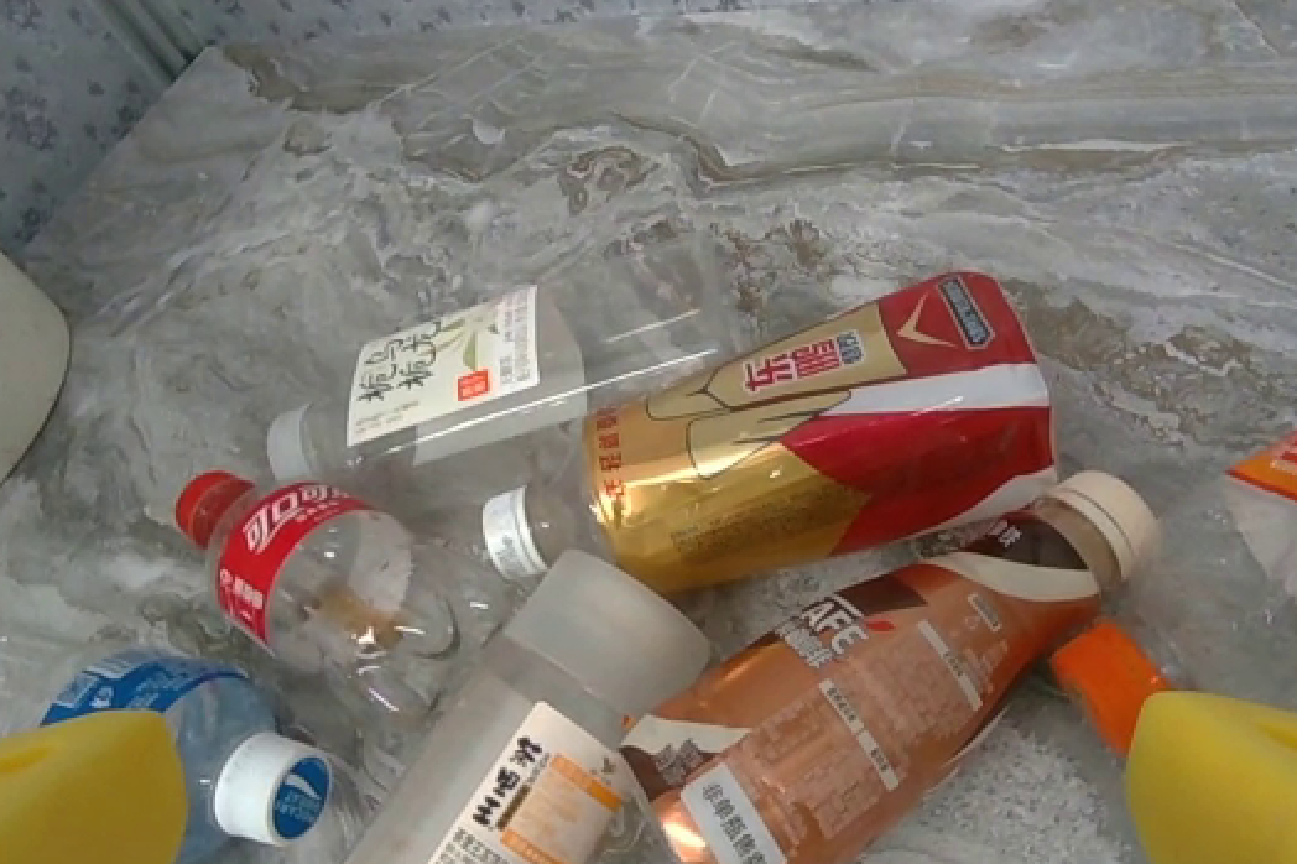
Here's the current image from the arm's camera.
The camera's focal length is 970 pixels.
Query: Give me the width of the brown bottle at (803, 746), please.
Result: 4.9 cm
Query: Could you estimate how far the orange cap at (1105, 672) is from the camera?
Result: 24.2 cm
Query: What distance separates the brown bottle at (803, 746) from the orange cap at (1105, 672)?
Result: 7.9 cm
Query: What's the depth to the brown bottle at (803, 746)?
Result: 23.5 cm
